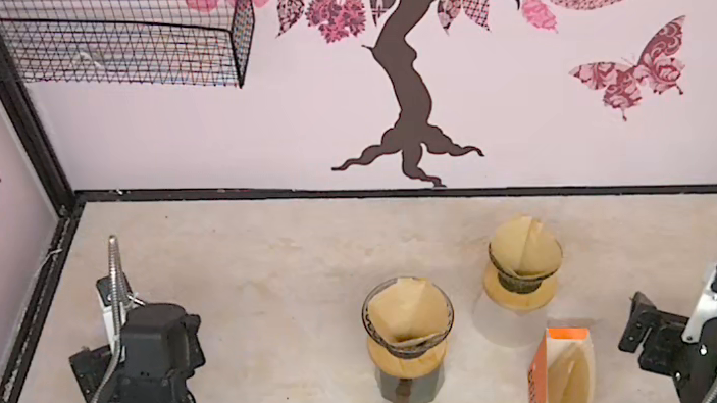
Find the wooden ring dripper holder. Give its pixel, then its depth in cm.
(408, 368), 89.5 cm
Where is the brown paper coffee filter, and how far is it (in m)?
(407, 308), 0.907 m
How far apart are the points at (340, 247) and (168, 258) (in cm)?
26.7
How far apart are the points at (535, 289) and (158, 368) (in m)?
0.512
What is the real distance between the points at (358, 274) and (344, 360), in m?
0.159
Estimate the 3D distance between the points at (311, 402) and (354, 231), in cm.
32.5
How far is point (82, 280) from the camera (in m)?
1.117
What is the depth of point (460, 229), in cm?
117.3
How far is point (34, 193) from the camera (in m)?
1.195
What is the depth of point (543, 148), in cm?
123.0
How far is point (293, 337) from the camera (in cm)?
105.9
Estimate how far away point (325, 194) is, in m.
1.245
